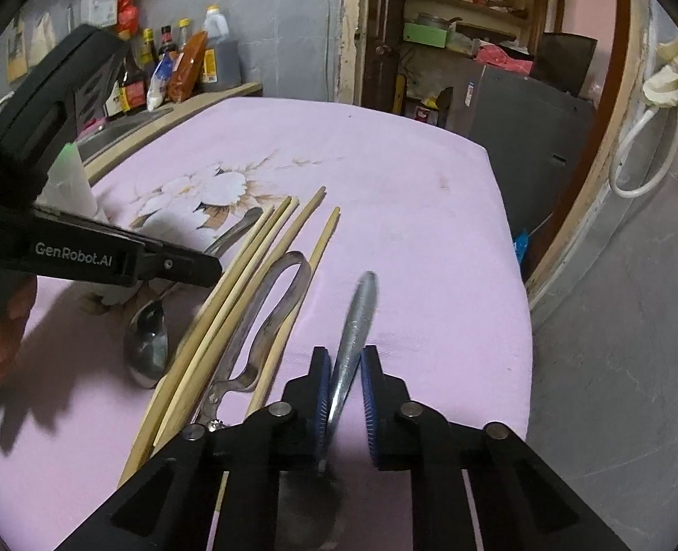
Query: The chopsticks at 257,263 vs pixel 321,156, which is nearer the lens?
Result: The chopsticks at 257,263
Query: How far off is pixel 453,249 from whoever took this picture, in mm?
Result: Roughly 179 mm
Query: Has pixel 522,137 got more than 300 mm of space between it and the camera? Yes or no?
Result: Yes
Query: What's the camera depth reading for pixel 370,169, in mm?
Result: Roughly 250 mm
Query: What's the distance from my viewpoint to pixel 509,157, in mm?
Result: Roughly 846 mm
